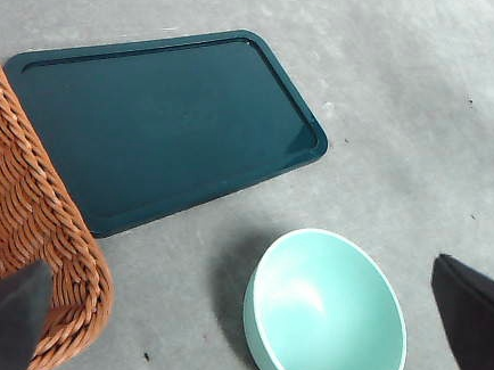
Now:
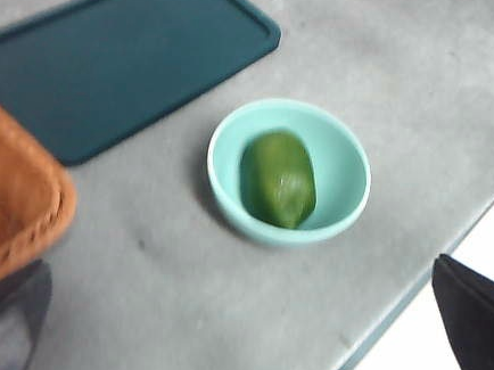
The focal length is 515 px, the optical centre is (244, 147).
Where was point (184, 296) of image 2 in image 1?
out of view
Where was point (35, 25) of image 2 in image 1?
[90, 57]
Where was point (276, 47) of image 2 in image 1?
[319, 158]
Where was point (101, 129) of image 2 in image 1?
[134, 200]
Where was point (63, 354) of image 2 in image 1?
out of view
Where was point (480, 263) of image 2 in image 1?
out of view
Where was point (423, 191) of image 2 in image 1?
[430, 363]
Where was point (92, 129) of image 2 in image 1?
[125, 198]
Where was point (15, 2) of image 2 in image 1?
[74, 23]
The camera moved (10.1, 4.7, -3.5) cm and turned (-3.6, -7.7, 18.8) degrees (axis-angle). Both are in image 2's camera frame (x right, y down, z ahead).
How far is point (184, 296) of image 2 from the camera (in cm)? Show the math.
Same point in image 1: out of view, so can't triangulate
Estimated depth ~ 36.2 cm
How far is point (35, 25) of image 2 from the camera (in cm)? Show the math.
Same point in image 1: (90, 57)
Lens distortion: small
Corrected for the turn = (90, 57) rotated by (3.6, 7.7, -18.8) degrees = (135, 70)
Parallax in x = 135 - 35 = 100 px
Pixels from centre = 135 - 244 = -109 px
Depth = (focal length * move right - pixels from centre * move ahead) / parallax = (515 * 10.1 - (-109) * (-3.5)) / 100 = (5201.5 - 381.5) / 100 = 4820 / 100 = 48.2 cm
